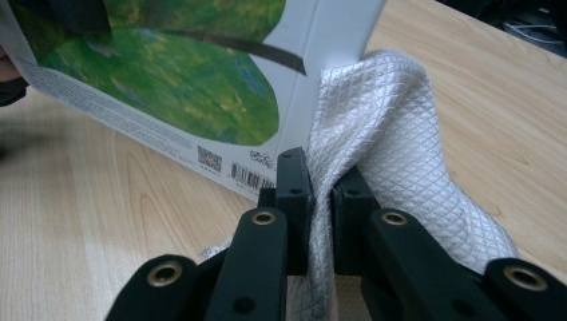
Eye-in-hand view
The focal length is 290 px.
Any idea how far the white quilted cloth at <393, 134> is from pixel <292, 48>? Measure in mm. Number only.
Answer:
43
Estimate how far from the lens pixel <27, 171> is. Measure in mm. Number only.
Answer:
244
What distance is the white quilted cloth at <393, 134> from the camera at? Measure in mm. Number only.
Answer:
95
